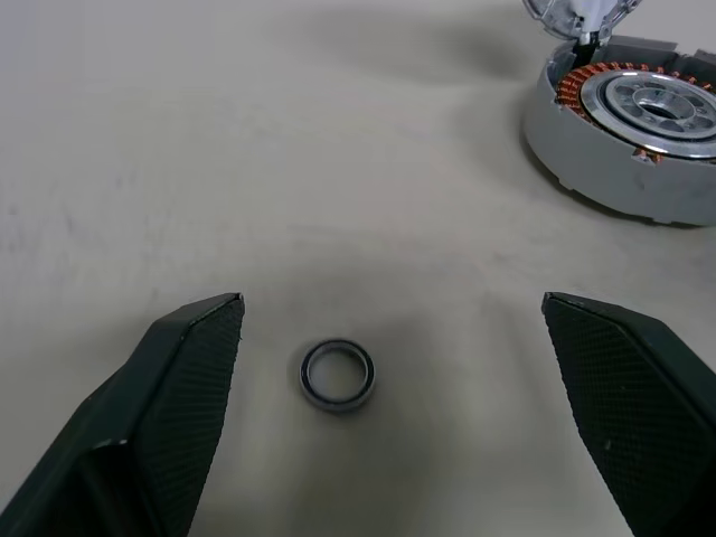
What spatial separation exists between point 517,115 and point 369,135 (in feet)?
0.231

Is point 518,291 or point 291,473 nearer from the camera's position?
point 291,473

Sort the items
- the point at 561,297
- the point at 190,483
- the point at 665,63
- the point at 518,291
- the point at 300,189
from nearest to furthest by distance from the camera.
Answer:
1. the point at 190,483
2. the point at 561,297
3. the point at 518,291
4. the point at 300,189
5. the point at 665,63

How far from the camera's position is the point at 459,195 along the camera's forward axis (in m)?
0.163

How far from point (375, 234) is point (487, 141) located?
2.89 inches

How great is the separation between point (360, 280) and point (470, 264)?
0.036 m

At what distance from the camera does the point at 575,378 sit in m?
0.087

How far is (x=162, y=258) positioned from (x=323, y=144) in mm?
78

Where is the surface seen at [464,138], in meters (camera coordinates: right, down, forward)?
(0.045, -0.055, 0.185)

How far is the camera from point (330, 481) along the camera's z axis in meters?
0.100

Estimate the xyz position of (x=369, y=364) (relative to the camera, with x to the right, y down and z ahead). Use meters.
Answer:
(0.003, 0.025, 0.117)

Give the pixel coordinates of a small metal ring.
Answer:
[336,374]

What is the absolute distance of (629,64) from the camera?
0.625ft

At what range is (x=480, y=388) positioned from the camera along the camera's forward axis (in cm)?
11.5

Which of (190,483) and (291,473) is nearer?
(190,483)

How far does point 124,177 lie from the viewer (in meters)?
0.162

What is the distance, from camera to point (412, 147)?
7.07 inches

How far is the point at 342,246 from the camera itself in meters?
0.145
